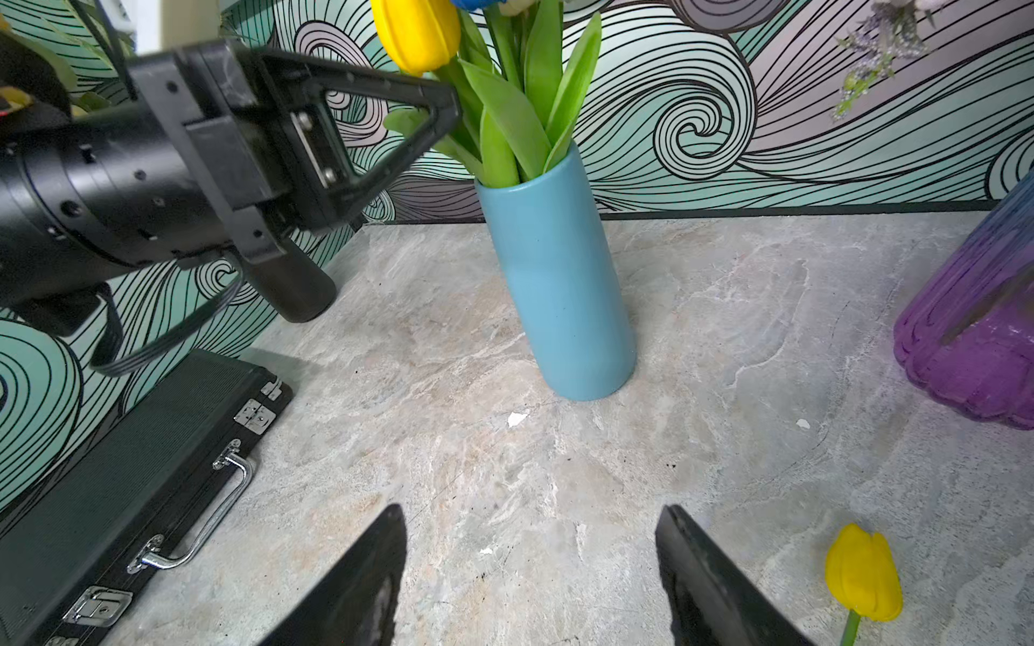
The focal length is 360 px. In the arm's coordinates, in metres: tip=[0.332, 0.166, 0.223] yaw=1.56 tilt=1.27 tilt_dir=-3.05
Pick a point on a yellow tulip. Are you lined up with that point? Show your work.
Yellow tulip: at (418, 25)
Going straight down, the gripper lands at: (628, 640)
Error right in the image ≈ -0.024 m
Error up in the image ≈ 0.168 m
Image right, in the arm's axes = (cos(yaw), sin(yaw)) = (cos(1.56), sin(1.56)) = (0.011, 1.000)
Image up, in the arm's axes = (-sin(yaw), cos(yaw)) = (-1.000, 0.011)
Move = error right × image right + error up × image up = -0.024 × (0.011, 1.000) + 0.168 × (-1.000, 0.011) = (-0.168, -0.022) m
Target = tip + move = (0.332, 0.166) + (-0.168, -0.022) = (0.164, 0.144) m
Distance to move = √((-0.168)² + (-0.022)²) = 0.169 m
Lined up (within 0.02 m)? 0.169 ≥ 0.02, so no
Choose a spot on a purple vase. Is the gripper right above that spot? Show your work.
Purple vase: at (945, 332)
Going straight down, the gripper lands at: (628, 640)
Error right in the image ≈ 0.250 m
Error up in the image ≈ 0.142 m
Image right, in the arm's axes = (cos(yaw), sin(yaw)) = (cos(1.56), sin(1.56)) = (0.011, 1.000)
Image up, in the arm's axes = (-sin(yaw), cos(yaw)) = (-1.000, 0.011)
Move = error right × image right + error up × image up = 0.250 × (0.011, 1.000) + 0.142 × (-1.000, 0.011) = (-0.139, 0.252) m
Target = tip + move = (0.332, 0.166) + (-0.139, 0.252) = (0.193, 0.418) m
Distance to move = √((-0.139)² + 0.252²) = 0.288 m
Lined up (within 0.02 m)? 0.288 ≥ 0.02, so no
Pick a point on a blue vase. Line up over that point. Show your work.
Blue vase: at (540, 216)
Going straight down, the gripper lands at: (628, 640)
Error right in the image ≈ 0.002 m
Error up in the image ≈ 0.177 m
Image right, in the arm's axes = (cos(yaw), sin(yaw)) = (cos(1.56), sin(1.56)) = (0.011, 1.000)
Image up, in the arm's axes = (-sin(yaw), cos(yaw)) = (-1.000, 0.011)
Move = error right × image right + error up × image up = 0.002 × (0.011, 1.000) + 0.177 × (-1.000, 0.011) = (-0.177, 0.004) m
Target = tip + move = (0.332, 0.166) + (-0.177, 0.004) = (0.155, 0.170) m
Distance to move = √((-0.177)² + 0.004²) = 0.177 m
Lined up before the move (within 0.02 m)? 0.177 ≥ 0.02, so no
